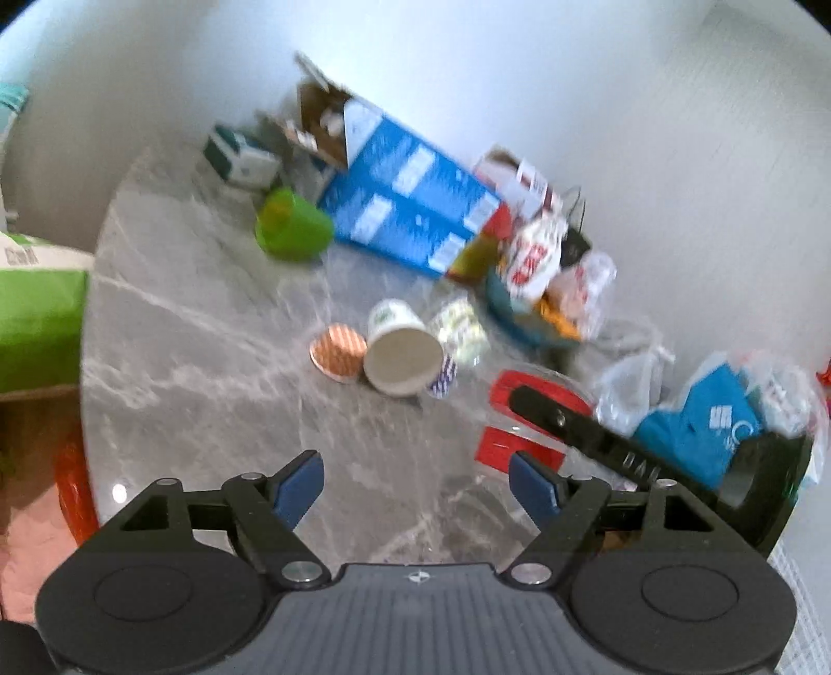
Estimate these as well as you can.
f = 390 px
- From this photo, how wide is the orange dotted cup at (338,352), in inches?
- 1.8 in
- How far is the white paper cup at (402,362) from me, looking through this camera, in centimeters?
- 34.5 cm
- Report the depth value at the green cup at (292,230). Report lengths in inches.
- 16.4 in
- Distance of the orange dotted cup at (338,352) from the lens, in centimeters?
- 32.2 cm
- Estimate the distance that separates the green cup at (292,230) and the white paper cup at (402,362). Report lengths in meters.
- 0.215 m
